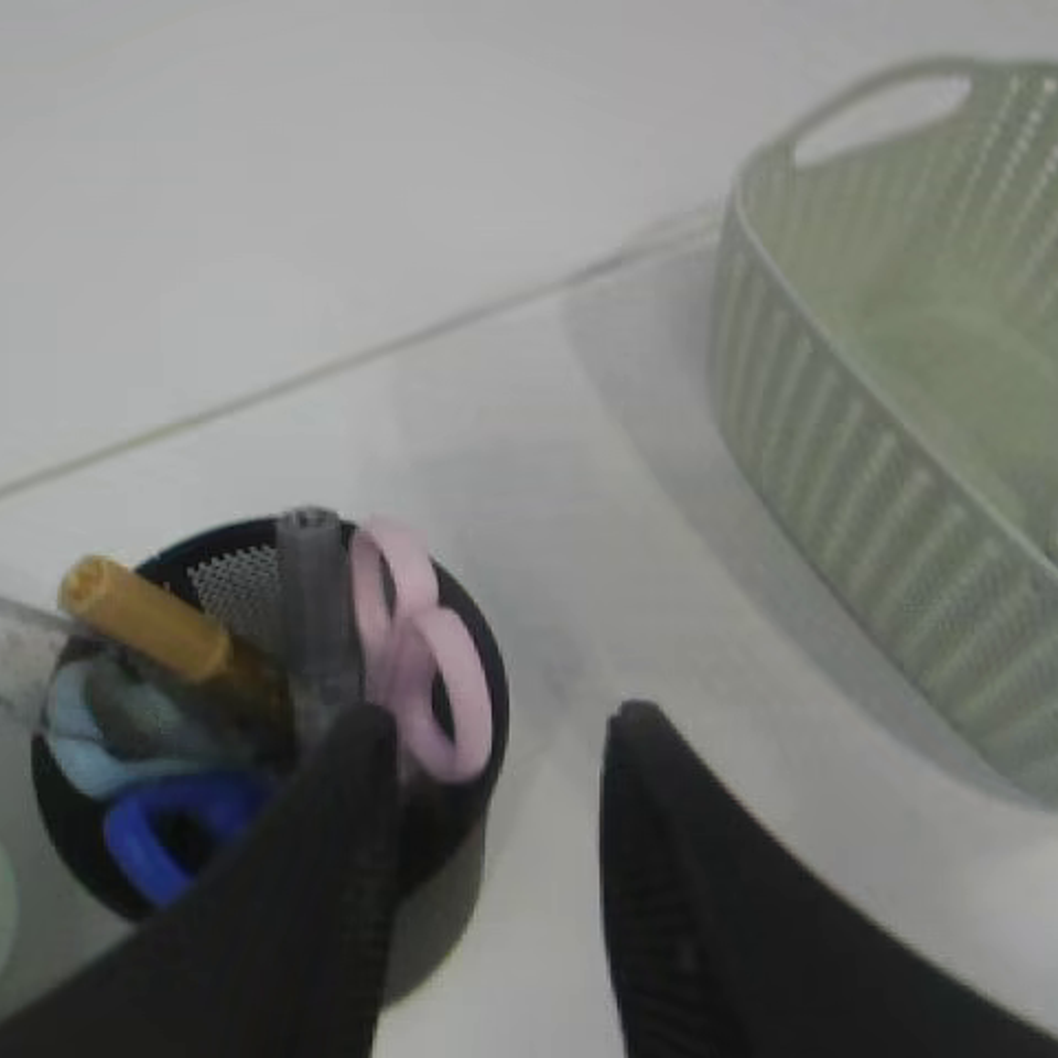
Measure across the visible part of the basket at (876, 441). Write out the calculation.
Actual span ≈ 19.4 cm
Edge pixels: (946, 58), (946, 724)
Apparent span = 724 - 58 = 666 px
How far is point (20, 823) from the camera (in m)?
0.281
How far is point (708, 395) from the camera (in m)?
0.375
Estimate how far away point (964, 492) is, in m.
0.241
